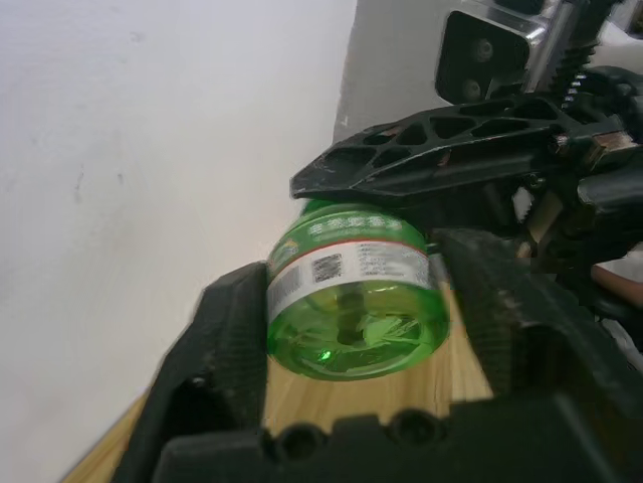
required jaw opening for the green bottle at [356, 306]:
3.9 centimeters
